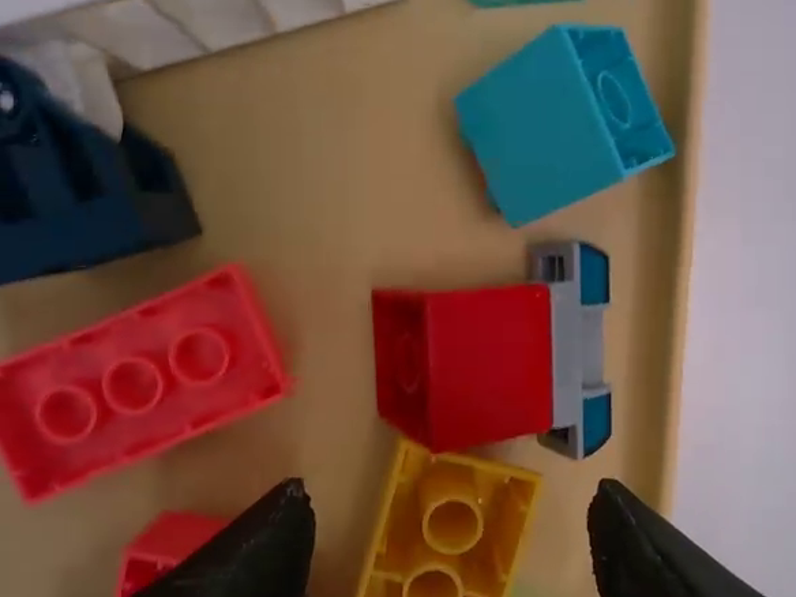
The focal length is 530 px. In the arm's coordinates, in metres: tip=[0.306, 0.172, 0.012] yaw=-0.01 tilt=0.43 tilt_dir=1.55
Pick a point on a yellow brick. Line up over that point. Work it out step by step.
Yellow brick: at (451, 522)
Spot straight below the gripper: (448, 472)
Offset right in the image ≈ 0.000 m
Offset up in the image ≈ -0.012 m
Image right, in the arm's axes = (cos(yaw), sin(yaw)) = (cos(-0.01), sin(-0.01)) = (1.000, -0.010)
Image up, in the arm's axes = (-sin(yaw), cos(yaw)) = (0.010, 1.000)
Move = offset right × image right + offset up × image up = 0.000 × (1.000, -0.010) + (-0.012) × (0.010, 1.000) = (0.000, -0.012) m
Target = tip + move = (0.306, 0.172) + (0.000, -0.012) = (0.306, 0.160) m
Length of the move = √(0.000² + (-0.012)²) = 0.012 m
Lined up before moving (within 0.02 m)? 0.012 < 0.02, so yes
